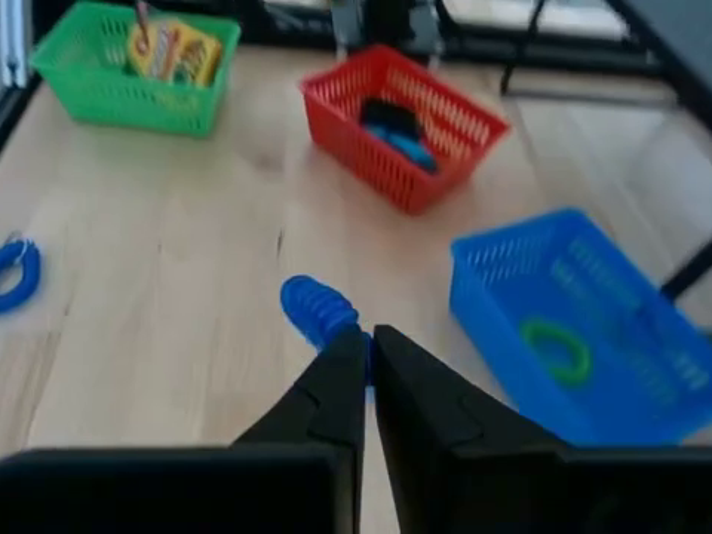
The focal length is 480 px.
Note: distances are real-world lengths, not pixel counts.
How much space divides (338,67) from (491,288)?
0.774ft

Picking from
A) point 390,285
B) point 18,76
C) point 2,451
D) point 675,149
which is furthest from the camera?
point 675,149

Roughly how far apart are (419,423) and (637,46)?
0.727 m

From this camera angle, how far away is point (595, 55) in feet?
1.971

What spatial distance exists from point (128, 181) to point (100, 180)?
0.071 feet

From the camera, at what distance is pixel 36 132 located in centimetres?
39.8

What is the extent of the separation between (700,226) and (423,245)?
0.274 meters

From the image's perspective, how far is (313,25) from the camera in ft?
1.762

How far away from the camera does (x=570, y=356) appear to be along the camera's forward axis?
13.33 inches

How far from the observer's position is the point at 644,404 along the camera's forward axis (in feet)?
1.075

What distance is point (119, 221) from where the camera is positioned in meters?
0.353

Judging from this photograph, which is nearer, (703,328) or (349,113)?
(703,328)

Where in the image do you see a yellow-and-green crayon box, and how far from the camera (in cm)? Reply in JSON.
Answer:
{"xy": [171, 54], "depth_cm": 42.0}

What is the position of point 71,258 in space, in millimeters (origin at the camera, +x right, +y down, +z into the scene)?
(-201, -6, 326)

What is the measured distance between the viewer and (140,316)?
1.010 ft

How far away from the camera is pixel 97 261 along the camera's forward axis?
12.93 inches

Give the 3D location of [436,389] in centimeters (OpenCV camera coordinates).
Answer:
(1.2, 1.9, 7.4)

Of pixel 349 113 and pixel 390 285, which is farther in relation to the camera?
pixel 349 113
